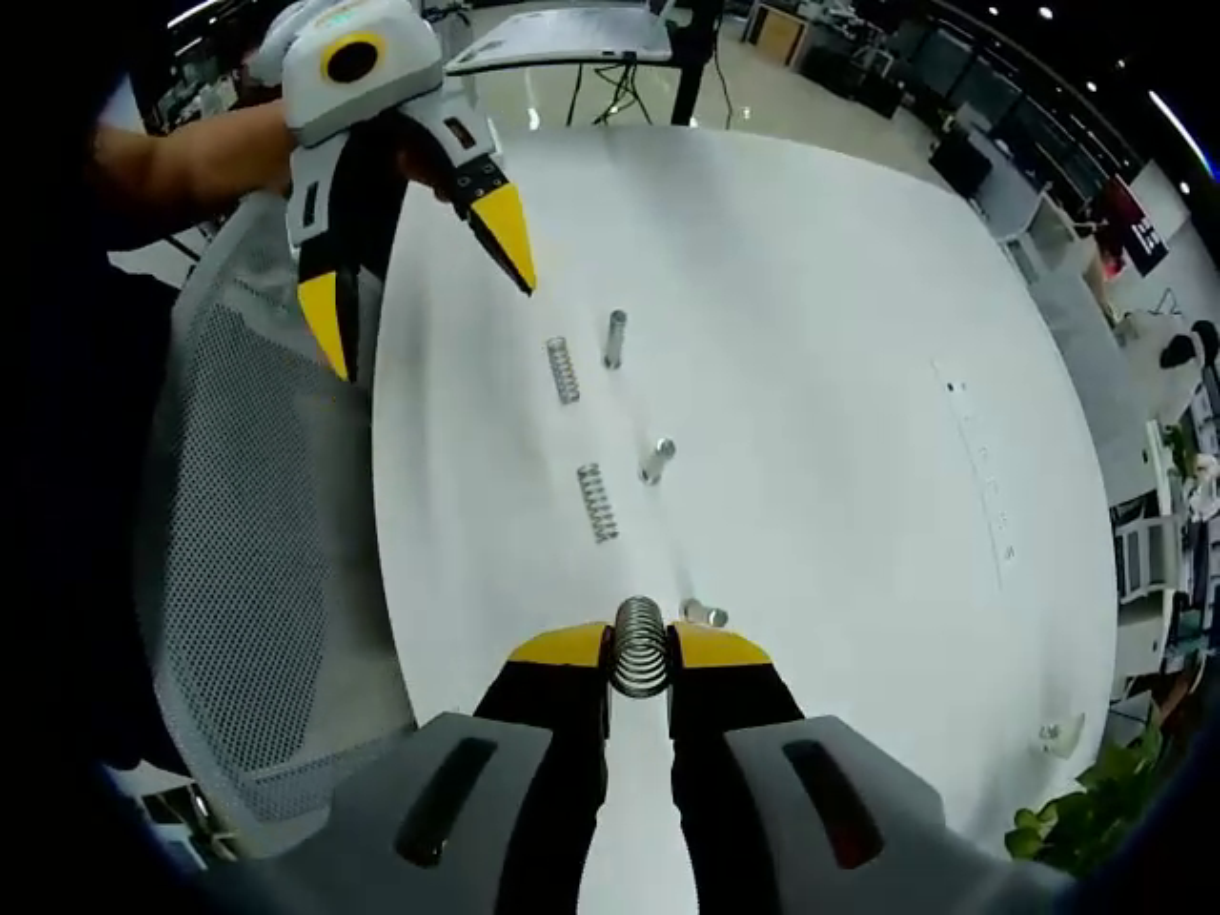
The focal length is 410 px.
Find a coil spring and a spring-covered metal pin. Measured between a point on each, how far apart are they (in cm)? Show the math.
Coil spring: pixel (595, 496), depth ≈ 27.2 cm
Spring-covered metal pin: pixel (616, 332), depth ≈ 26.2 cm
Gap in the image plane ≈ 11.0 cm
Depth gap = 27.2 - 26.2 = 1.0 cm
Distance = sqrt(gap in the image plane^2 + depth gap^2) = sqrt(11.0^2 + 1.0^2) = 11.0 cm
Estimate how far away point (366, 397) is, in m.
0.308
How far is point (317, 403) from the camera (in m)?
0.253
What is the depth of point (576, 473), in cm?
27.7
